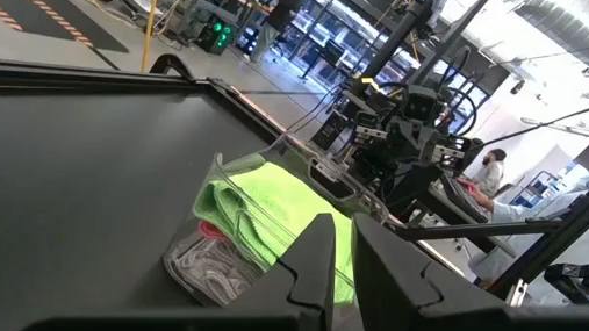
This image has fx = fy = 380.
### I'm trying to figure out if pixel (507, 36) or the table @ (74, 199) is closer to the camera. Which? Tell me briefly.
The table @ (74, 199) is closer to the camera.

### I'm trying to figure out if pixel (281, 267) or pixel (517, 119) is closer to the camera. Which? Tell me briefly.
Pixel (281, 267) is closer to the camera.

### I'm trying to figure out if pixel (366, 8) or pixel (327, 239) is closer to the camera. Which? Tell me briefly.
Pixel (327, 239) is closer to the camera.

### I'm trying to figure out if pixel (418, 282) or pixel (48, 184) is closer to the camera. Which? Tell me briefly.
Pixel (418, 282) is closer to the camera.

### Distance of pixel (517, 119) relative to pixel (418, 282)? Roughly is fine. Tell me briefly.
roughly 475 cm

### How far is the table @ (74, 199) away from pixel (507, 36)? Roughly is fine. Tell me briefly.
476 cm

